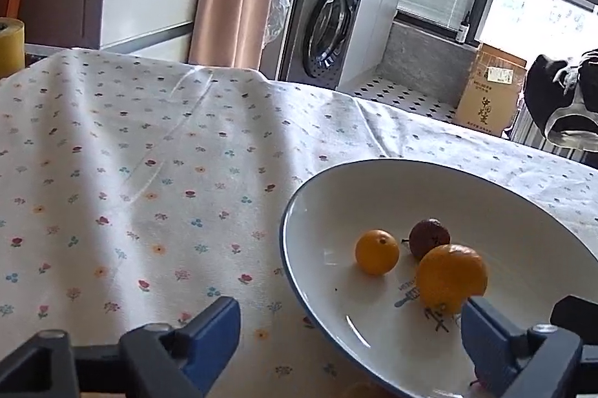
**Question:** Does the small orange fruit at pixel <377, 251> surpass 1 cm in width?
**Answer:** Yep.

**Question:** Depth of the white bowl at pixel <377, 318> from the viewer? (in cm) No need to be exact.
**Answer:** About 25 cm from the camera.

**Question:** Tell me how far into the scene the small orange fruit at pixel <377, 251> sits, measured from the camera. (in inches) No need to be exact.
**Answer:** The small orange fruit at pixel <377, 251> sits about 11 in away.

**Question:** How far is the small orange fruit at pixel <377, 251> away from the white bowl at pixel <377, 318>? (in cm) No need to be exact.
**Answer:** Estimated: 4 cm.

